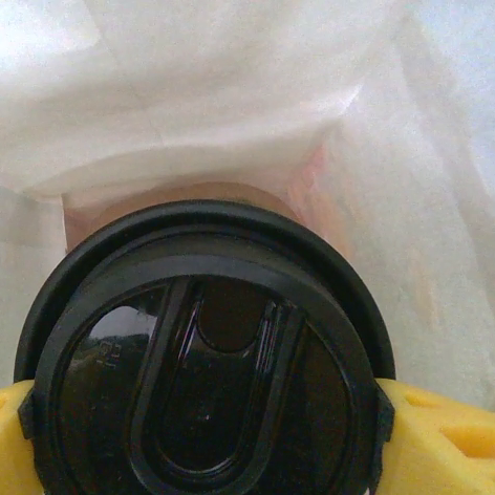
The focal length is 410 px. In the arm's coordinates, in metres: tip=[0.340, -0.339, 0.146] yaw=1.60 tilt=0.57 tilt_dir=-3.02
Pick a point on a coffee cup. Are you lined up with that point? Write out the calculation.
Coffee cup: pixel (205, 347)
Going straight down, the gripper lands at: (206, 404)
Offset right in the image ≈ 0.000 m
Offset up in the image ≈ 0.015 m
Image right, in the arm's axes = (cos(yaw), sin(yaw)) = (cos(1.60), sin(1.60)) = (-0.029, 1.000)
Image up, in the arm's axes = (-sin(yaw), cos(yaw)) = (-1.000, -0.029)
Move = offset right · image right + offset up · image up = 0.000 · (-0.029, 1.000) + 0.015 · (-1.000, -0.029) = (-0.015, 0.000) m
New position = tip + move = (0.340, -0.339) + (-0.015, 0.000) = (0.325, -0.339) m
Distance to move = √((-0.015)² + 0.000²) = 0.015 m
Lined up (within 0.02 m)? 0.015 < 0.02, so yes
